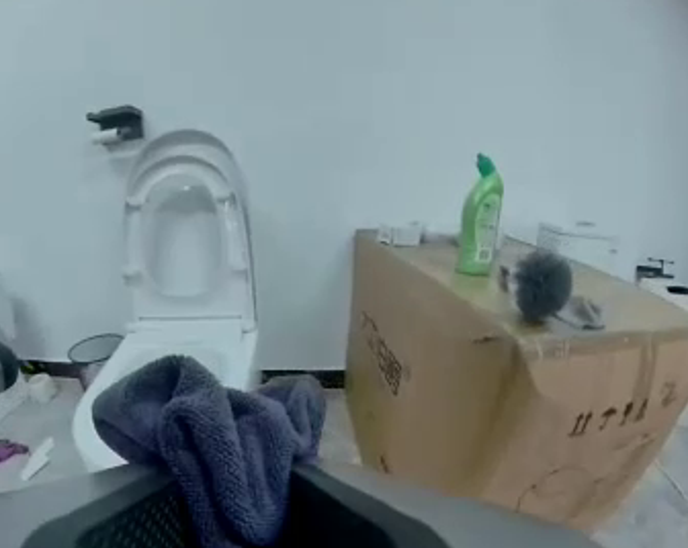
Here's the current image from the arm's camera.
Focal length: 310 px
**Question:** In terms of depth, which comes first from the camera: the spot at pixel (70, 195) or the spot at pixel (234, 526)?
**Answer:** the spot at pixel (234, 526)

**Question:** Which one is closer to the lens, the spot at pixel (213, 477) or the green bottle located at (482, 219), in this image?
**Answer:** the spot at pixel (213, 477)

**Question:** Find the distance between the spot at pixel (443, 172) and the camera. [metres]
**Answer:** 1.094 meters

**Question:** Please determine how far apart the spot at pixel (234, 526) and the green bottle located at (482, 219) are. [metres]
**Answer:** 0.657 meters

